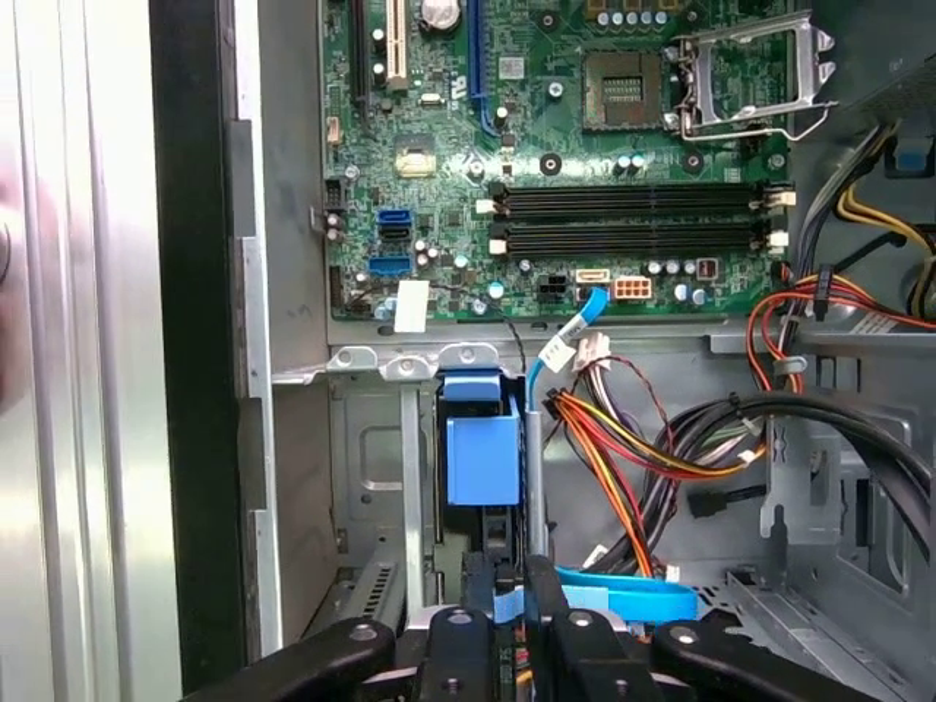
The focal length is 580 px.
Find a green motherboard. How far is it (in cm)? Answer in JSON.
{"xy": [508, 164], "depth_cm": 30.1}
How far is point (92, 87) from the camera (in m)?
0.322
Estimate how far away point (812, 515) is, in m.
0.265
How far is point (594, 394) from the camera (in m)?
0.300
